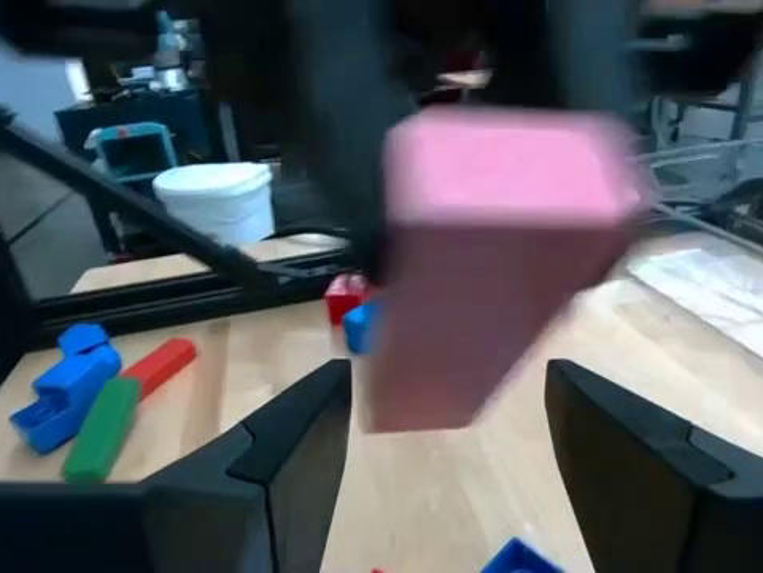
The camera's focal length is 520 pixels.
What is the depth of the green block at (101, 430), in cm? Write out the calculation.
True size: about 2.8 cm
Opposite edges: (85, 422), (123, 441)
Size in the image = sqrt((123 - 85)^2 + (441 - 422)^2) = 42 px
Distance = focal length * true size / size in the image = 520 * 2.8 / 42 = 34.7 cm
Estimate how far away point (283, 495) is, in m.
0.064
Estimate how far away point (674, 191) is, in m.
0.618
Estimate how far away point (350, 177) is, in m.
0.063
